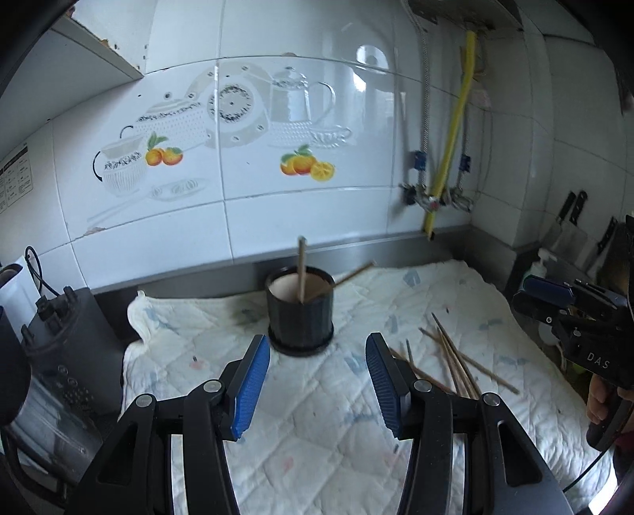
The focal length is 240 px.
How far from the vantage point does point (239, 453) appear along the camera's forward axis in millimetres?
231

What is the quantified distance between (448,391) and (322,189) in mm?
405

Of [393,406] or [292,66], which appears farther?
[292,66]

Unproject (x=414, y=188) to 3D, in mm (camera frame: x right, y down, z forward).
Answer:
(210, -187, 475)

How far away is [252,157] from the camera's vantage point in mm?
355

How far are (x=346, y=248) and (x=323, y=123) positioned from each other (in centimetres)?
24.5

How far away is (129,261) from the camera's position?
13.75 inches

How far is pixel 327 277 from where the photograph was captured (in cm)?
38.3

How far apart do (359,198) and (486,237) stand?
408mm

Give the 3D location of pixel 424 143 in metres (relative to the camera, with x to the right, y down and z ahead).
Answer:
(0.215, -0.264, 0.401)

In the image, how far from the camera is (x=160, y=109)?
25.2 centimetres

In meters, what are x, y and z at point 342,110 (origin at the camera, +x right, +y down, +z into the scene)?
(0.045, -0.293, 0.359)

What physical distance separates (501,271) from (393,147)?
1.437 feet

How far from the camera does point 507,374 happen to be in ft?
0.994

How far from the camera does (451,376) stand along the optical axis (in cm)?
32.5

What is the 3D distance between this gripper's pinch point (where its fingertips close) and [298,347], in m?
0.261

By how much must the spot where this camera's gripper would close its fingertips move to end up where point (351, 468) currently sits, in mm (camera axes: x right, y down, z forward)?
(41, 195, 89)

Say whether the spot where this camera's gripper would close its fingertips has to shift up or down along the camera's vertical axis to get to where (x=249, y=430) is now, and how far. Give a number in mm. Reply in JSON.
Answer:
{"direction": "down", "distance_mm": 167}

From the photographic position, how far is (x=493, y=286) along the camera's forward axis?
1.612 feet

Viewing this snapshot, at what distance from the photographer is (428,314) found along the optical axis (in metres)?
0.459

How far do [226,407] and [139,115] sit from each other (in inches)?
16.59

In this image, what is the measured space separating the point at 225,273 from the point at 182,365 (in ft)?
0.587

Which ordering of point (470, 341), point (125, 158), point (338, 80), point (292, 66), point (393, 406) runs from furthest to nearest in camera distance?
point (470, 341), point (338, 80), point (292, 66), point (125, 158), point (393, 406)

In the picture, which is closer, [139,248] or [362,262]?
[139,248]

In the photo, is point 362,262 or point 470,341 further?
point 362,262

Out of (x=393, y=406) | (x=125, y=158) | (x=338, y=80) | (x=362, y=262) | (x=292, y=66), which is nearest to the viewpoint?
(x=393, y=406)

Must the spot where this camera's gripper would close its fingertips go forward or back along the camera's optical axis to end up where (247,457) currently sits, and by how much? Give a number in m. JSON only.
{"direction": "forward", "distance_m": 0.097}
